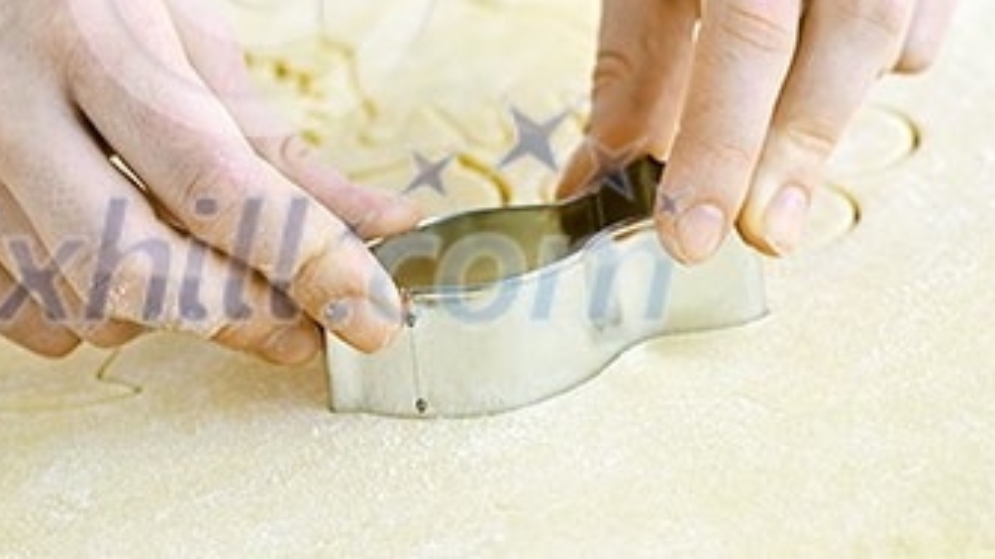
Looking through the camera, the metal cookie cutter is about 59.8 cm away.
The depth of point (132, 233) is 58.3 cm.
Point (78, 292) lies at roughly 59.3 cm from the camera.
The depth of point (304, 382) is 61.8 cm.
